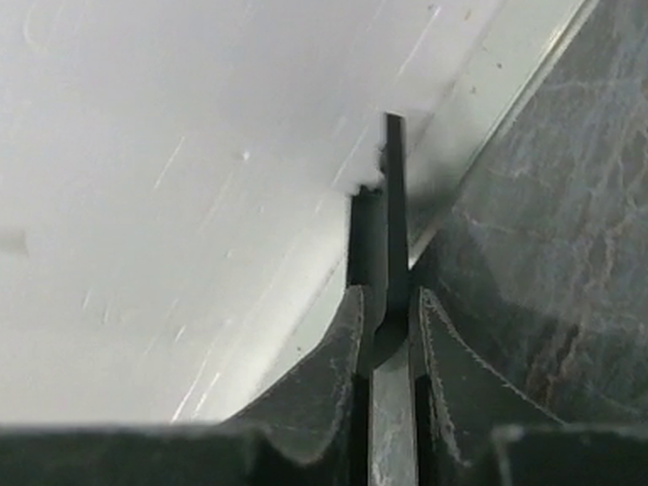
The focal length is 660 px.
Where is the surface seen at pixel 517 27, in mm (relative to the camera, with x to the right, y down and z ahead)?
(51, -57, 169)

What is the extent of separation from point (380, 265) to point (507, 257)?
3.4 centimetres

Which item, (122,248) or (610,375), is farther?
(122,248)

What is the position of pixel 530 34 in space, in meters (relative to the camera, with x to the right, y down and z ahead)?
(0.054, -0.055, 0.166)

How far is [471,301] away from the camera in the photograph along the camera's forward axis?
0.149 meters

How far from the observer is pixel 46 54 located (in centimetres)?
13.5

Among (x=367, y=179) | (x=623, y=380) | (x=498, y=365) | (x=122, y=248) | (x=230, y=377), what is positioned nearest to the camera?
(x=623, y=380)

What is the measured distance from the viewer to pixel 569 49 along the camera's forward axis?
0.136 meters

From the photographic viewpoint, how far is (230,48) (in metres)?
0.150

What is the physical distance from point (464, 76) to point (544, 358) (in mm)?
86

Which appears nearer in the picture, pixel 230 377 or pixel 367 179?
pixel 367 179

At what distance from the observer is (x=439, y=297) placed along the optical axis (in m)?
0.156

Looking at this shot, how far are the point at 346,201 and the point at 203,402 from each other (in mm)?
90

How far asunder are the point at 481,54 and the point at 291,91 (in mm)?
55

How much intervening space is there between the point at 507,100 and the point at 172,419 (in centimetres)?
15.2

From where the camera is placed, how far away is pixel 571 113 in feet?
0.440

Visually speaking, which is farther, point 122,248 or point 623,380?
point 122,248

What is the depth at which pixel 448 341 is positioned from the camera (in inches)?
4.31

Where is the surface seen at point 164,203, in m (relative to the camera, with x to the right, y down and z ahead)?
(-0.039, -0.010, 0.171)

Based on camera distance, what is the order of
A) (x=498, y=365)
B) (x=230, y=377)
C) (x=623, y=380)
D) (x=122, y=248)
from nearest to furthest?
1. (x=623, y=380)
2. (x=498, y=365)
3. (x=122, y=248)
4. (x=230, y=377)

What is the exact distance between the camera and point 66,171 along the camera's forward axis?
0.154m

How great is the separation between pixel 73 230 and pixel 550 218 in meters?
0.111

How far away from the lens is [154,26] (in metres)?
0.139
